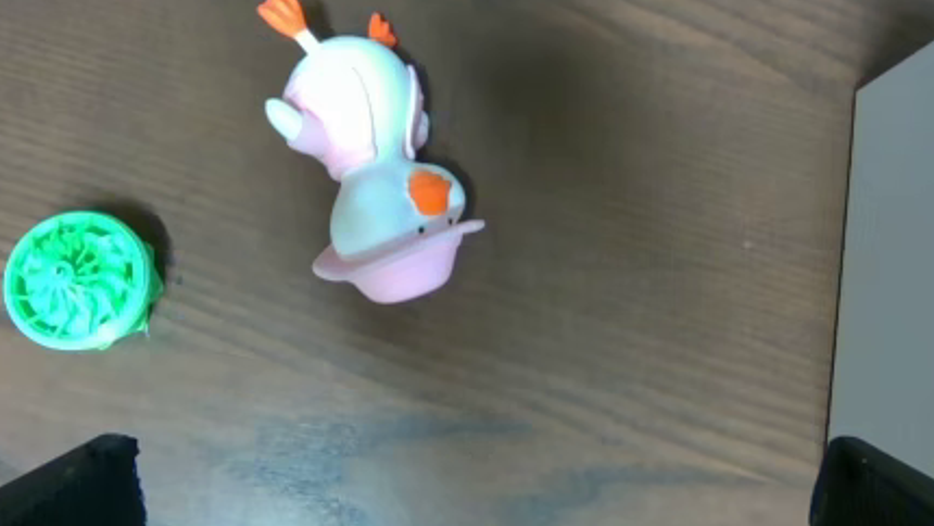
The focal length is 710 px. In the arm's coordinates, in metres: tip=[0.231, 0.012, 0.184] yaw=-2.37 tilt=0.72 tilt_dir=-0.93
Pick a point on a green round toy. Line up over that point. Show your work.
Green round toy: pixel (83, 287)
Spot straight below the gripper: (410, 430)
Gap right in the picture ~ -0.122 m
Gap up in the picture ~ 0.050 m
Picture right, in the arm's axes = (cos(yaw), sin(yaw)) = (cos(-2.37), sin(-2.37)) = (-0.717, -0.697)
Picture up, in the arm's axes = (-sin(yaw), cos(yaw)) = (0.697, -0.717)
Move = gap right * picture right + gap up * picture up = -0.122 * (-0.717, -0.697) + 0.050 * (0.697, -0.717) = (0.122, 0.049) m
Target = tip + move = (0.231, 0.012) + (0.122, 0.049) = (0.353, 0.061) m
Distance to move = sqrt(0.122**2 + 0.049**2) = 0.131 m
Lined up already (within 0.02 m)? 0.131 >= 0.02, so no
